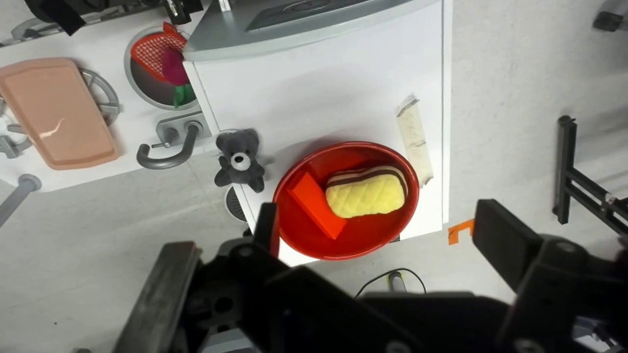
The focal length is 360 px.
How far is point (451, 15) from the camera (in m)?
0.340
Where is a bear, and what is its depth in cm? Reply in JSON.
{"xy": [240, 157], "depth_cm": 35.6}
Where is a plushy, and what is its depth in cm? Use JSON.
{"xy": [365, 197], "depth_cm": 37.9}
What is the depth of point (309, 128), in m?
0.391
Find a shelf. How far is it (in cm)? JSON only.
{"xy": [314, 95], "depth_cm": 37.1}
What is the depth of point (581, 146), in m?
1.514
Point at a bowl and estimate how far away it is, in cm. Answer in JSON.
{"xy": [373, 238], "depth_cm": 42.1}
